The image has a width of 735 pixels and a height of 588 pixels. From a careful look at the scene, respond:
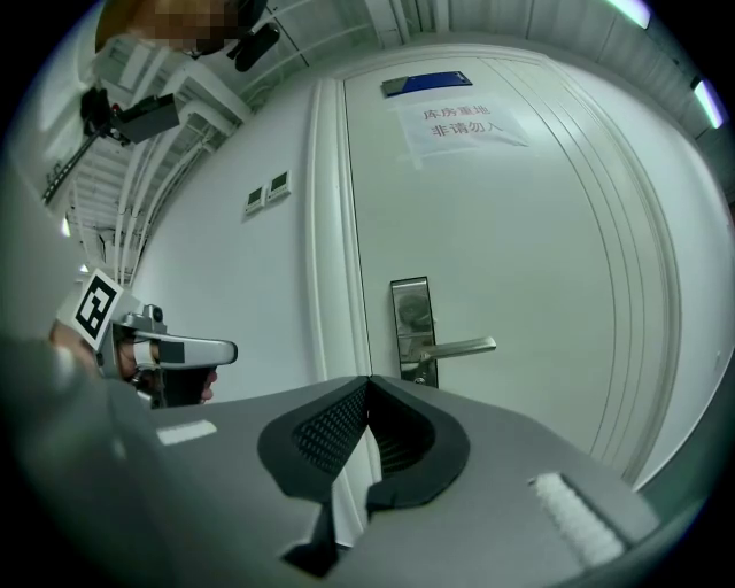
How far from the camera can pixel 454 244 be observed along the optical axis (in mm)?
302

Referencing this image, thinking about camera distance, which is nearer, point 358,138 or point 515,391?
point 515,391

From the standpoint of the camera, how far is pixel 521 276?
0.258 metres

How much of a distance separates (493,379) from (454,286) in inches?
7.68

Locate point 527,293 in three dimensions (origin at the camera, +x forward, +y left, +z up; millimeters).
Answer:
(254, -291, -3)

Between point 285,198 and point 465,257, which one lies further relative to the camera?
point 285,198

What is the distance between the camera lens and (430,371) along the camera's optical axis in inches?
11.67

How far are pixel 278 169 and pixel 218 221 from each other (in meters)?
0.362

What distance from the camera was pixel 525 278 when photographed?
0.840 feet

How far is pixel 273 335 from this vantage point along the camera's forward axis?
413 mm

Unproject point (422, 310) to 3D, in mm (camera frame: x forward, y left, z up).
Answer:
(307, -96, -35)

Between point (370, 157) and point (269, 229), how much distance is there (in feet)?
1.100

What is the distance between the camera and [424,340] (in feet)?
0.986

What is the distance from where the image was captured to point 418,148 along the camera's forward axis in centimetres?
33.0

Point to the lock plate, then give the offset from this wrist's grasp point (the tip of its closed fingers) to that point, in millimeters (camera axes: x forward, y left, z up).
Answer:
(411, 326), offset (203, -85, -11)

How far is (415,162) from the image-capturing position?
1.088 ft

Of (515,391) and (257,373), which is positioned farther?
(257,373)

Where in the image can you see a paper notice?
[459, 121]

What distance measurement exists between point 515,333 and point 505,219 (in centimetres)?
21.6
